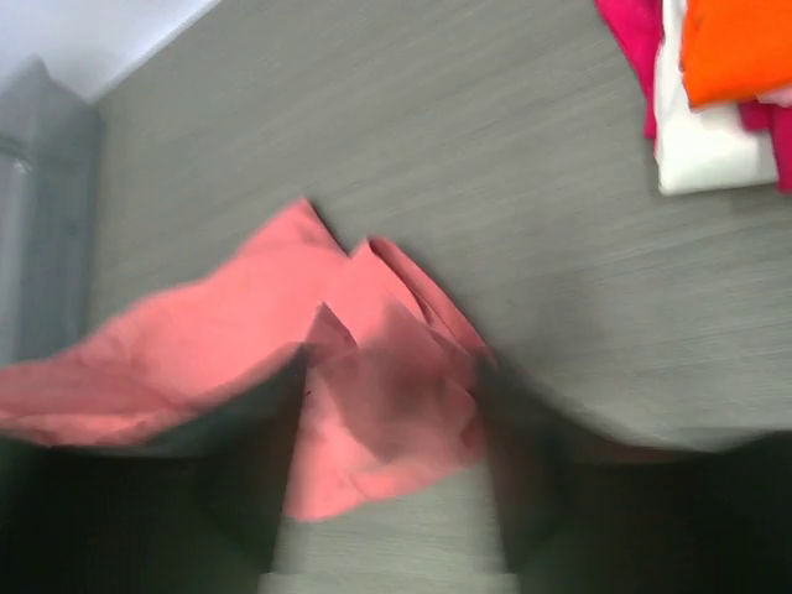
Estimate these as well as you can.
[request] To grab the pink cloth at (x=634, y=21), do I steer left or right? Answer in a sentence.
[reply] In the photo, the pink cloth at (x=634, y=21) is found to the right of the gripper.
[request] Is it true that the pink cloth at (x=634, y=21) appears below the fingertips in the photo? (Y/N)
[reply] N.
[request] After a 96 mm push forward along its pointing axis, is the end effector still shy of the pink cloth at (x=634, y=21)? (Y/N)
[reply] Y
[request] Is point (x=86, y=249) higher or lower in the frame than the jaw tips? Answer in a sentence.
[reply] Point (x=86, y=249) is higher in the frame.
